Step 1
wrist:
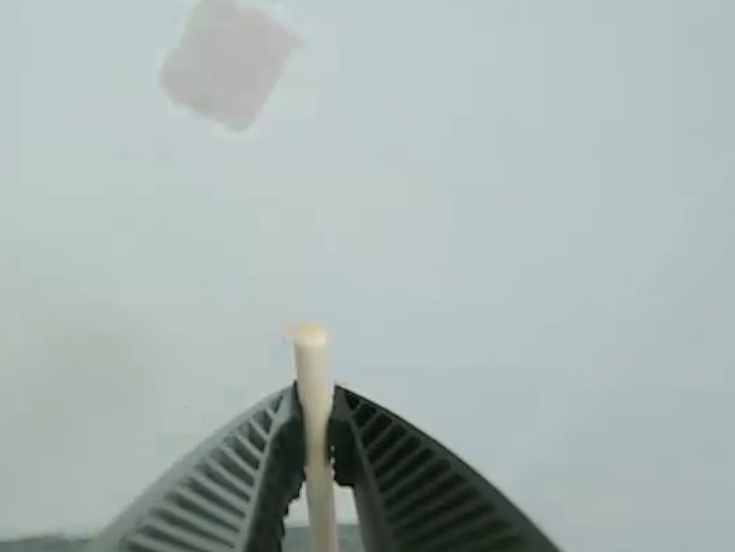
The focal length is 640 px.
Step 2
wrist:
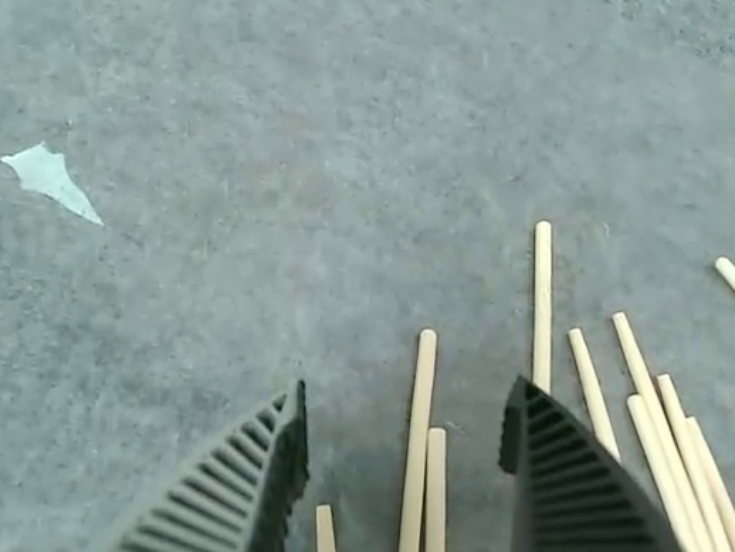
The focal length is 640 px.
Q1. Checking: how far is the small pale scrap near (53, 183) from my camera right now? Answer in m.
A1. 0.163 m.

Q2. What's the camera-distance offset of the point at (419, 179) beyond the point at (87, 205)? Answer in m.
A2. 0.033 m.

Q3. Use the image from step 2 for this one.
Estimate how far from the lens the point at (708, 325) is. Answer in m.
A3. 0.214 m.

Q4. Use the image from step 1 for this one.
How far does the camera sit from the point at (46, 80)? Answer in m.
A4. 0.282 m.

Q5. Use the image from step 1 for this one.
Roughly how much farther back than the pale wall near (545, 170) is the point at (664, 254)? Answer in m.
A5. 0.062 m.

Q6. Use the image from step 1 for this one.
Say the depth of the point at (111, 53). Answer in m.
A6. 0.283 m.

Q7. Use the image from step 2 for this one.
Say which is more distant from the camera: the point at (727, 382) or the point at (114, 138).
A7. The point at (727, 382).

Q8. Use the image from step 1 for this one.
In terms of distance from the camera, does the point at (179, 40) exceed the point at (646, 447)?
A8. No.

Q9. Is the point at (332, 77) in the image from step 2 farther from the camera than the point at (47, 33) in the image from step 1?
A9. No.

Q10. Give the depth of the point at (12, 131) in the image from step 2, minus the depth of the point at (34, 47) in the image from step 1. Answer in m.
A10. -0.107 m.

